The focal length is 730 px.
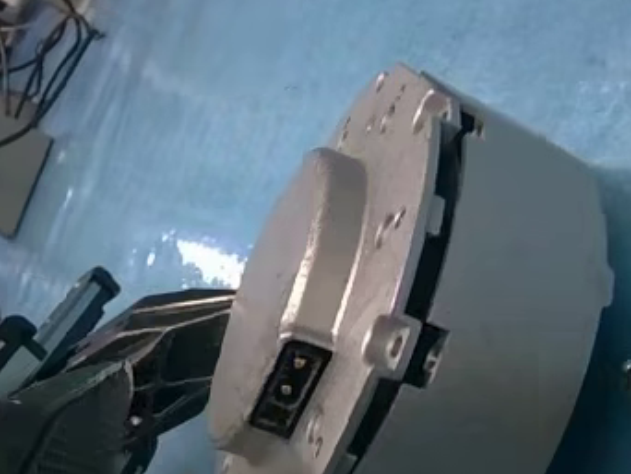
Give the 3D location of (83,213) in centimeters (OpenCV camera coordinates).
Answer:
(-16.0, -1.6, 50.3)

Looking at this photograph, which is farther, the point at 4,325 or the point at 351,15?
the point at 351,15

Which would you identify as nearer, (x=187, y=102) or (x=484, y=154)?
(x=484, y=154)

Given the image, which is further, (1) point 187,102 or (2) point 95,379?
(1) point 187,102

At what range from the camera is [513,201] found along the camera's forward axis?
0.101 metres

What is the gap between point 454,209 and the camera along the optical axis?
0.321ft

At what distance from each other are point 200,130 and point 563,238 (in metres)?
0.283

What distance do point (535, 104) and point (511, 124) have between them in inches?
2.69

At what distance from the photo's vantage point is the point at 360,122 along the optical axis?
5.05 inches

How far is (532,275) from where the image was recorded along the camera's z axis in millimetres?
98

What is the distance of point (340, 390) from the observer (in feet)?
0.307

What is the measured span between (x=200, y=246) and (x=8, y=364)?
0.132 m

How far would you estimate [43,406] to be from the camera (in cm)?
7.8

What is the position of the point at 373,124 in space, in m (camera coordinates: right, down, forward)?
(0.009, -0.018, 0.123)

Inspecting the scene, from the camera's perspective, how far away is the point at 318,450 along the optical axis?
0.094 metres

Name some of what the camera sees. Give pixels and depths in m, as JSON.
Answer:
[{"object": "housing", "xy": [451, 358], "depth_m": 0.093}]

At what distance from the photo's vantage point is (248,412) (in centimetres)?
10.6

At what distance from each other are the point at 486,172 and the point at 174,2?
0.454m
